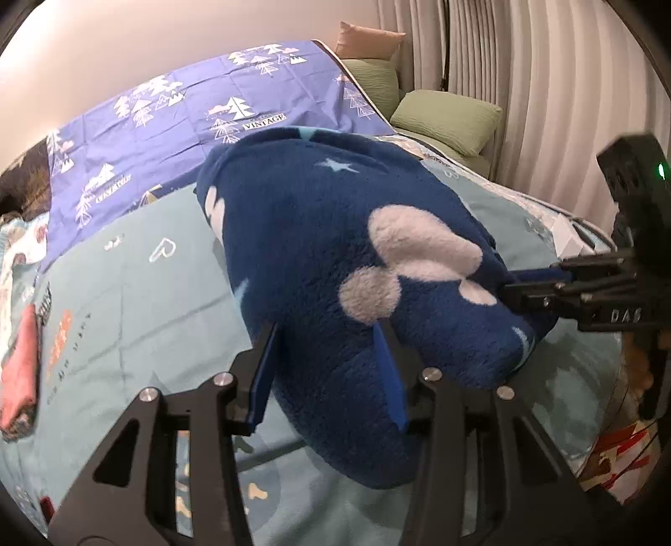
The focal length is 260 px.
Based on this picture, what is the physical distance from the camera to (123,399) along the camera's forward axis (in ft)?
0.502

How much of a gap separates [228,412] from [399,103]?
5.070 ft

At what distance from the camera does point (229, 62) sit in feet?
2.874

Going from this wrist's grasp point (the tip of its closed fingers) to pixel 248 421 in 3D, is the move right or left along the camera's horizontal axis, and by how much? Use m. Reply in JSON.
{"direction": "left", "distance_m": 0.023}

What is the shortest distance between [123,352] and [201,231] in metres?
0.196

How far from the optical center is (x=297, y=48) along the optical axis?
38.21 inches

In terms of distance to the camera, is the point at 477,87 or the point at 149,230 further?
the point at 477,87

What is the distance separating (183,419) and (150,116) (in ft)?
3.884

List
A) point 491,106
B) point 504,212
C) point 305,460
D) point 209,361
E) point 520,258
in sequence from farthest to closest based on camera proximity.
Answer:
point 491,106 → point 504,212 → point 520,258 → point 209,361 → point 305,460

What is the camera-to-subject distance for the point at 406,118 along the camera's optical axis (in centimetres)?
106.7

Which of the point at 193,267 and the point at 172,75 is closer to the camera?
the point at 193,267

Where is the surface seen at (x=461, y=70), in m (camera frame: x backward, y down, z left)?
(-0.861, -0.959, -0.669)

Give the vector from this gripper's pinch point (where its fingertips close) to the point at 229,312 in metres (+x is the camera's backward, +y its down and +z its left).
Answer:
(-0.094, 0.008, 0.088)

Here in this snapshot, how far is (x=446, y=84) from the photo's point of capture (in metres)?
1.000

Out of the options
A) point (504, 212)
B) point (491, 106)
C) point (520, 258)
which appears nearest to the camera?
point (520, 258)

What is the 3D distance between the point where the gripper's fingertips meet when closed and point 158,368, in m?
0.165

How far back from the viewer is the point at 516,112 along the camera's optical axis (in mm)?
757

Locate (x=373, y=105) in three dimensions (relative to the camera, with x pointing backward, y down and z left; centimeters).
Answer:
(-99.1, -72.4, -21.9)

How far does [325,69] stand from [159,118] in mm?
782

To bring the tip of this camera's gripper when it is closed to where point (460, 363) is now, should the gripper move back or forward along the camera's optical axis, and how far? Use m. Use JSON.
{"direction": "back", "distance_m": 0.029}

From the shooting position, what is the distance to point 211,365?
186mm

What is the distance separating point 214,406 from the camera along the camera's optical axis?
6.3 cm

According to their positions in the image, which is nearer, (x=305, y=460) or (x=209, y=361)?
(x=305, y=460)

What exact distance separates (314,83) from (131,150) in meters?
0.822

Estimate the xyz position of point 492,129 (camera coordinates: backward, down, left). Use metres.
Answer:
(-0.786, -0.563, -0.690)

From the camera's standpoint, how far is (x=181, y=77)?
0.811 m

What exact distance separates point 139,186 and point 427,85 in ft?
4.784
